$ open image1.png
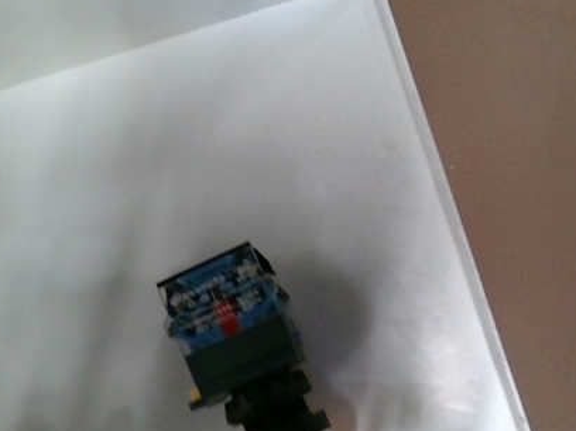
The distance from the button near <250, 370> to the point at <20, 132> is thirteen centimetres.
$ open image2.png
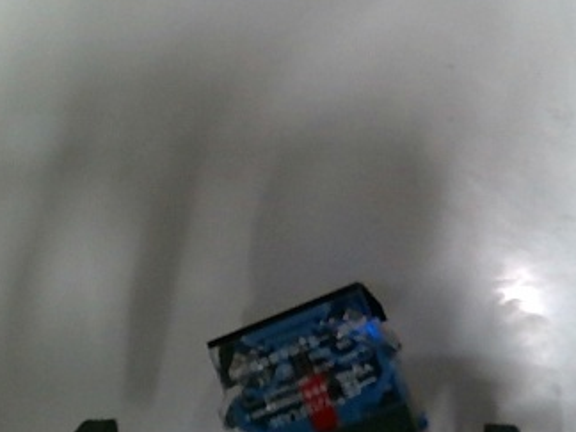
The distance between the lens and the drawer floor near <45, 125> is seventeen centimetres.
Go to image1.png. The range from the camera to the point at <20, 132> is twenty-two centimetres.
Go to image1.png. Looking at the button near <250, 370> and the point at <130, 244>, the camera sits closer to the button near <250, 370>.
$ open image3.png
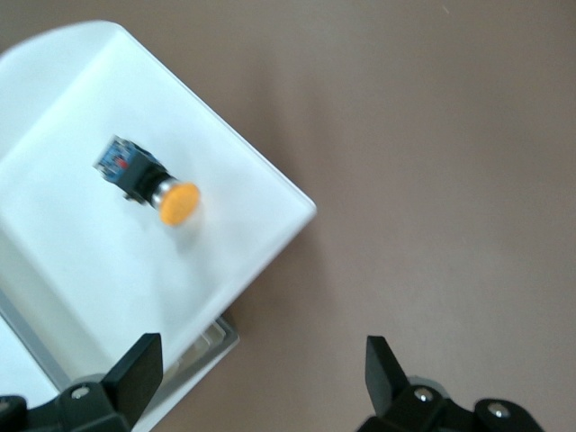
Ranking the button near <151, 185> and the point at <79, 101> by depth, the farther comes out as the point at <79, 101>.
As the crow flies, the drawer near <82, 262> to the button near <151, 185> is ten centimetres.
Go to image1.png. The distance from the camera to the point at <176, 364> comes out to nineteen centimetres.
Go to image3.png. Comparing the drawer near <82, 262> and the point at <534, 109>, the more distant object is the point at <534, 109>.
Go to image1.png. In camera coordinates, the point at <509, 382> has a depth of eighteen centimetres.
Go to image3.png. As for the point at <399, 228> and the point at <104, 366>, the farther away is the point at <399, 228>.
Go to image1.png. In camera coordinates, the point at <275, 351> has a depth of sixteen centimetres.
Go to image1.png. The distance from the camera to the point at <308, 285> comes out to nineteen centimetres.
